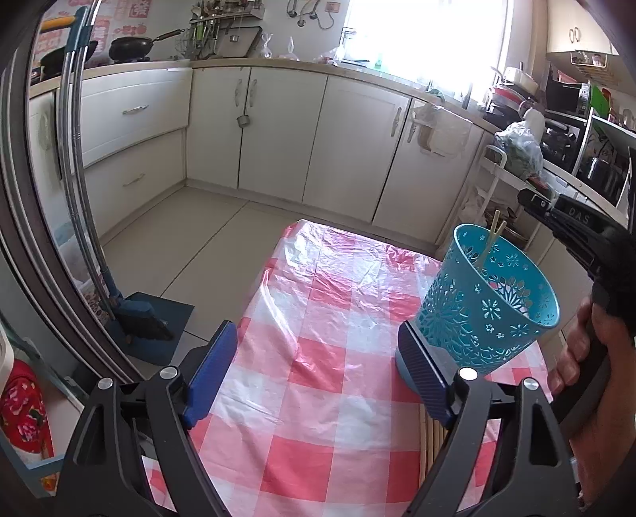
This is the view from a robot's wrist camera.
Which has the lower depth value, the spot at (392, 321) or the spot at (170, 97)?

the spot at (392, 321)

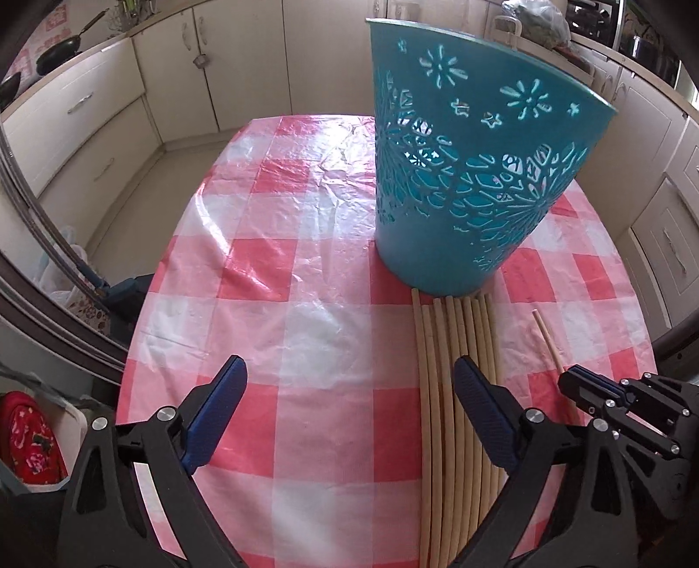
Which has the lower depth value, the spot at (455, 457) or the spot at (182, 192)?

the spot at (455, 457)

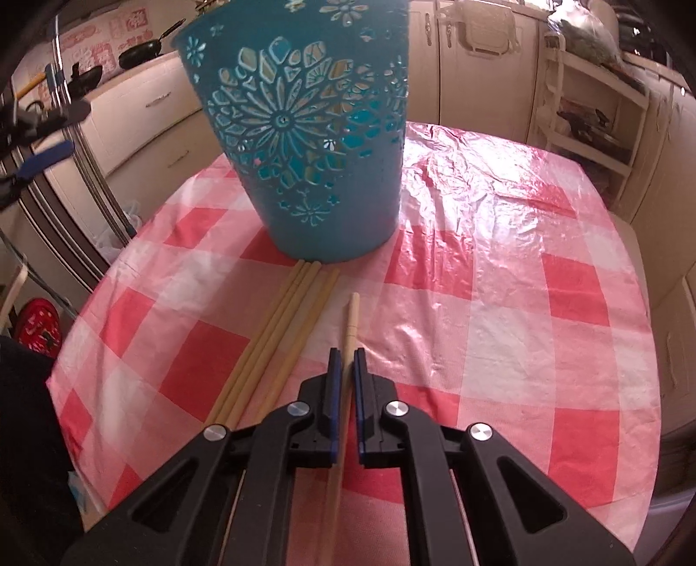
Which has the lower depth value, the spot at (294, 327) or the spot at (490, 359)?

the spot at (490, 359)

